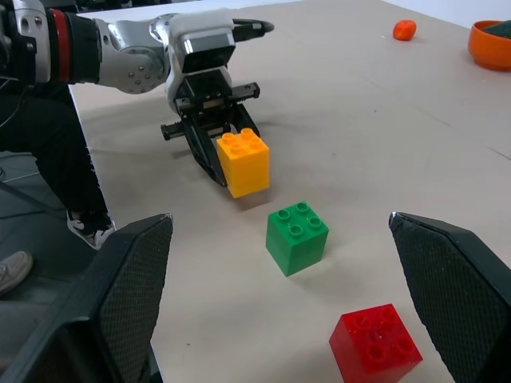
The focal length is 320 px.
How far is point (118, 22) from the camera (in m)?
0.281
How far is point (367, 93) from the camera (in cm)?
42.4
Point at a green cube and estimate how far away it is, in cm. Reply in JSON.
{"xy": [297, 234], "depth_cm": 20.4}
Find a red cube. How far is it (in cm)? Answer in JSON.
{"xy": [375, 350], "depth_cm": 15.5}
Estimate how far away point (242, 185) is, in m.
0.254
